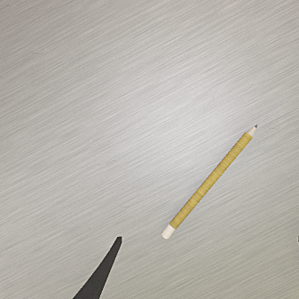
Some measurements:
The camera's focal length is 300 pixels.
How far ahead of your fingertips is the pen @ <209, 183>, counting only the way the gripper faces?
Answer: roughly 90 mm
